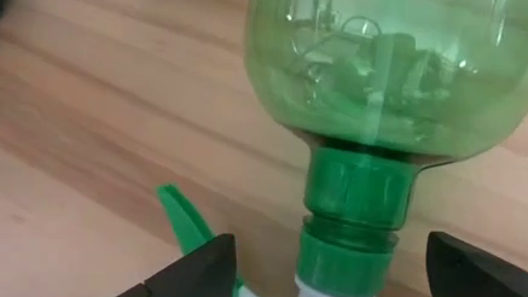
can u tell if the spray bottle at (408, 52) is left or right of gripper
Should be right.

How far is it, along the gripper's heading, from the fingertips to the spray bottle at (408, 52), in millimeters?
5mm more.

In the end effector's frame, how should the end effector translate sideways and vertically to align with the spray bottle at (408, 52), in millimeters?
You'd move 17mm to the right and 52mm up.

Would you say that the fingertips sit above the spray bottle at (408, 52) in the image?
No.

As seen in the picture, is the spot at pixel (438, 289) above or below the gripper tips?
In the picture, the spot at pixel (438, 289) is below the gripper tips.

